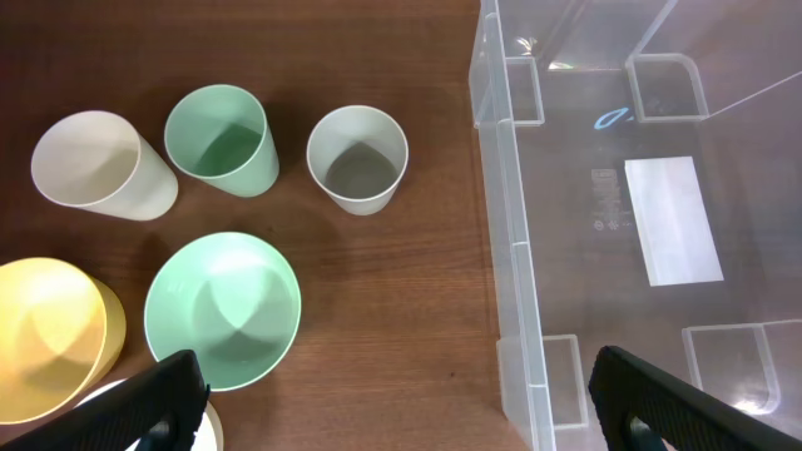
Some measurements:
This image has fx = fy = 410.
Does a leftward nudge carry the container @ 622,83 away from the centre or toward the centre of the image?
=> toward the centre
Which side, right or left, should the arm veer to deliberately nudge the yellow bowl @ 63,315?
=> left
